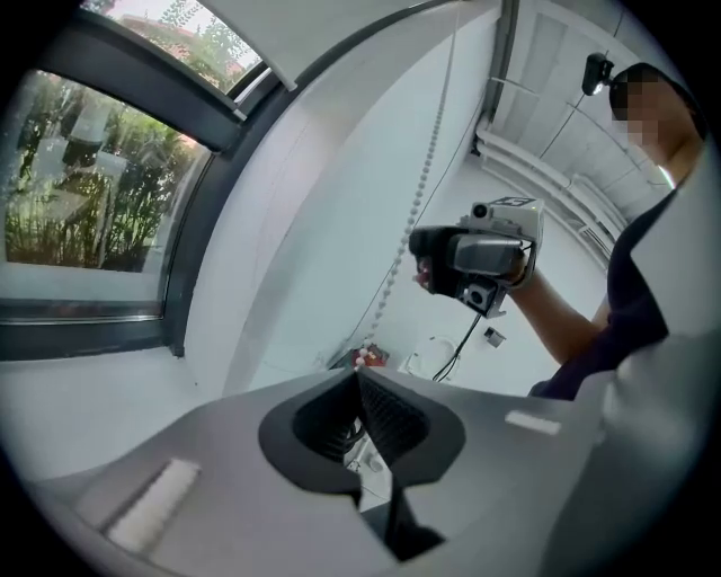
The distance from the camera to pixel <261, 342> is 33.2 cm.
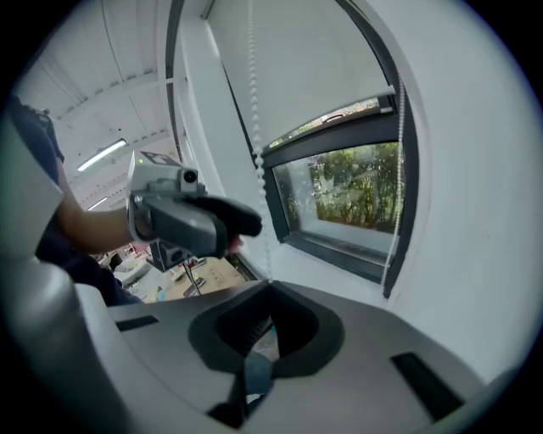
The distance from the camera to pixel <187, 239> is 8.4 cm.
